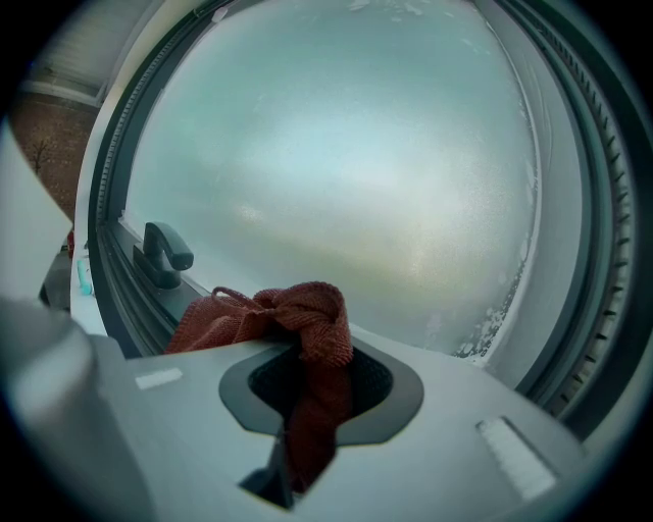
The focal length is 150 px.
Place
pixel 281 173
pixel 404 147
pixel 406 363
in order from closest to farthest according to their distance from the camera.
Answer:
1. pixel 406 363
2. pixel 404 147
3. pixel 281 173

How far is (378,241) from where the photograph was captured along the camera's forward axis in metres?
0.10

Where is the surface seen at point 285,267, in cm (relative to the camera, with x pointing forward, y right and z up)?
(12.0, -3.3, -1.0)

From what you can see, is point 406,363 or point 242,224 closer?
point 406,363

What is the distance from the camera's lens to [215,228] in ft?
0.43

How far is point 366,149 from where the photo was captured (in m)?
0.10

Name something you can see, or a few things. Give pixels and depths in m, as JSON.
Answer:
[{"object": "cloth", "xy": [305, 316], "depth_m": 0.077}]

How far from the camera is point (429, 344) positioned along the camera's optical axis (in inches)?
4.01

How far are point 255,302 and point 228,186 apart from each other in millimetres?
112

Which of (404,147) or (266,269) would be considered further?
(266,269)

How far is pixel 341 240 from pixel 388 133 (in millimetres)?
89

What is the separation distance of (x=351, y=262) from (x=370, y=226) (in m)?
0.03

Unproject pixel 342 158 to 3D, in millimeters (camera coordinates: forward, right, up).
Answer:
(101, 12, 71)

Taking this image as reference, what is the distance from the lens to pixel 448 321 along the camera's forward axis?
0.10 m

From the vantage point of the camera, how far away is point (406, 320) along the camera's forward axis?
0.10m

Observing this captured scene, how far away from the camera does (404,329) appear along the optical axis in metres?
0.10

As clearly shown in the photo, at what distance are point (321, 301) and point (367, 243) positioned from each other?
0.05 m

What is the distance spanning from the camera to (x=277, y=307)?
0.274ft
